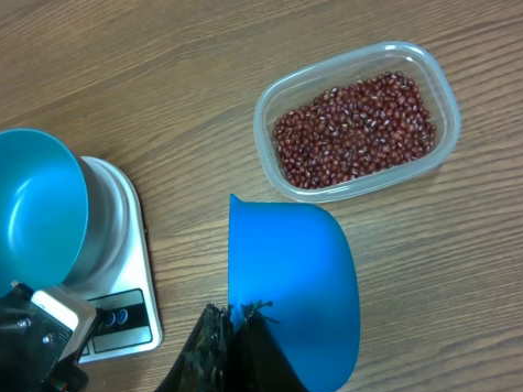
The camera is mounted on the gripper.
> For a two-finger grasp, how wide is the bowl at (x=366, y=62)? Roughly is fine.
16 centimetres, roughly.
